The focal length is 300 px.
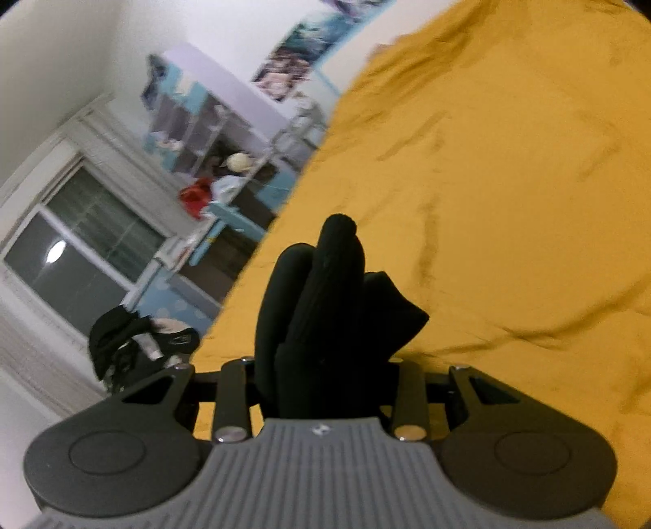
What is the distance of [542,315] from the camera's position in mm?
240

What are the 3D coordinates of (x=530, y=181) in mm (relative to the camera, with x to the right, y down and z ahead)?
(293, -131, 348)

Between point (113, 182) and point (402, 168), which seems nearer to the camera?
point (402, 168)

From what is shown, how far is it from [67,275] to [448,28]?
356.6cm

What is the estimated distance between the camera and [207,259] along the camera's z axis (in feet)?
8.908

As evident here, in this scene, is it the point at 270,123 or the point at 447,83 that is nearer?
the point at 447,83

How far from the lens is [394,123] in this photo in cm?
102.8

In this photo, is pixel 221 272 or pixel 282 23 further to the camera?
pixel 221 272

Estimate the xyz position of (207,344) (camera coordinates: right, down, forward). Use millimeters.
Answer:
(-361, 219, 884)

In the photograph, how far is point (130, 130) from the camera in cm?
253.4

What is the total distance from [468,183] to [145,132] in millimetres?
3268

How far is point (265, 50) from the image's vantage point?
5.491ft

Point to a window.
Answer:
(77, 248)

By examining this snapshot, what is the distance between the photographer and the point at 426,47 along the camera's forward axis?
100.9cm

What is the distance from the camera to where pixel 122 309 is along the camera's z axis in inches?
85.31

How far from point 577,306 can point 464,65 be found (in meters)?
1.114

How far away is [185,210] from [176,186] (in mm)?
284

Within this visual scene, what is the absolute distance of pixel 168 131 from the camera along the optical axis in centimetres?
230.6
